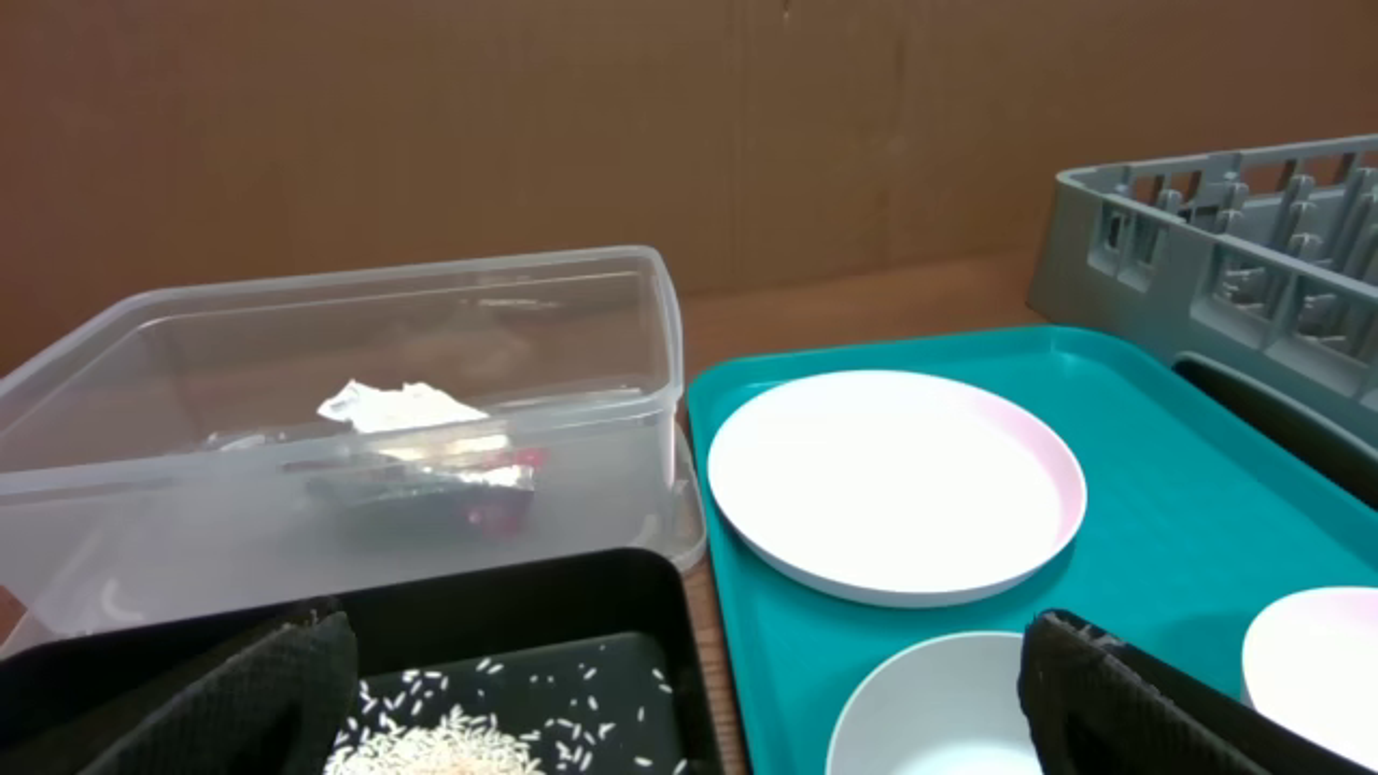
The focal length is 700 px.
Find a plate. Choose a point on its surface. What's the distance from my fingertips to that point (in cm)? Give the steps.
Where the fingertips would meet: pixel (685, 637), depth: about 9.5 cm
Plate: pixel (896, 485), depth: about 37.1 cm
Ahead = object depth - fingertip depth = 37.1 - 9.5 = 27.6 cm
Right of the fingertips: about 11.0 cm
Down from the fingertips: about 1.7 cm
Distance = sqrt(ahead^2 + right^2 + down^2) = sqrt(27.6^2 + 11.0^2 + 1.7^2) = 29.8 cm
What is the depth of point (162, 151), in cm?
49.8
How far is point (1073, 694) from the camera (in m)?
0.083
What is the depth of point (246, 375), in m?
0.433
